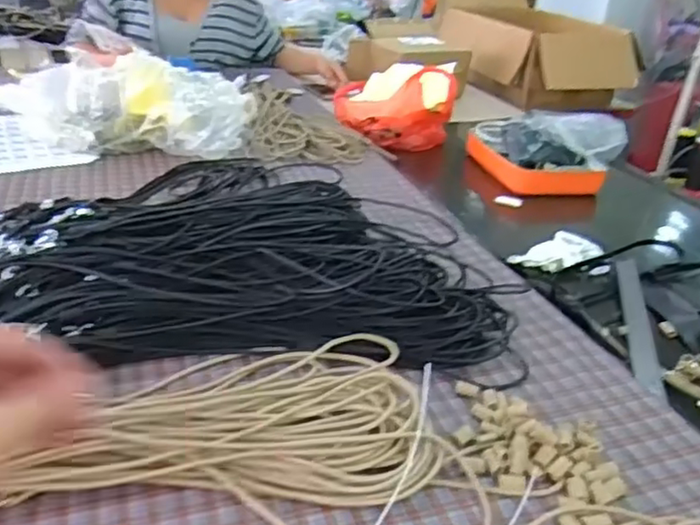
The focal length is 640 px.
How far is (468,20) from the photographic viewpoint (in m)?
1.967

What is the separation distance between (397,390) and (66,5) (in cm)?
239.1

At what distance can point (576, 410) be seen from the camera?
1.967 ft

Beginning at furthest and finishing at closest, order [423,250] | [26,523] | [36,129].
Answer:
[36,129]
[423,250]
[26,523]

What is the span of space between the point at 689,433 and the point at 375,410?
0.920 feet

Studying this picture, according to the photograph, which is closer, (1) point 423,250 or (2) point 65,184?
(1) point 423,250

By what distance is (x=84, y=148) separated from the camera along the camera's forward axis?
111.6 centimetres

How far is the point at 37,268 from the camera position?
648 mm

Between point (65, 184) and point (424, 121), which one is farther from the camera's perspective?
point (424, 121)

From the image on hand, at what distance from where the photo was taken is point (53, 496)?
46.9 centimetres

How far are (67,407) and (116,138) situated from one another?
884mm

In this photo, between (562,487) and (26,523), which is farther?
(562,487)

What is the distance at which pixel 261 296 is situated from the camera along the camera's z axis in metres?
0.667

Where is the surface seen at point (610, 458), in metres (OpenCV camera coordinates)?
(0.219, 0.165, 0.553)

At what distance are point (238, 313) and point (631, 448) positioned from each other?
14.97 inches

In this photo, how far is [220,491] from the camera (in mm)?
481

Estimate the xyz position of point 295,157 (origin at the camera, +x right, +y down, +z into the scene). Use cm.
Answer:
(-10.2, -19.4, 119.1)

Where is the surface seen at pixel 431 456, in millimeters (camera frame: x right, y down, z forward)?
(64, 154, 513)

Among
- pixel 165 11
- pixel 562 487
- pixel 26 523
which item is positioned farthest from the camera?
pixel 165 11

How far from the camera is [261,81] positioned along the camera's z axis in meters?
1.523

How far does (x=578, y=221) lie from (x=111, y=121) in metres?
0.895

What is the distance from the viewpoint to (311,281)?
0.691 meters

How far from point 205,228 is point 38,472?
1.159ft
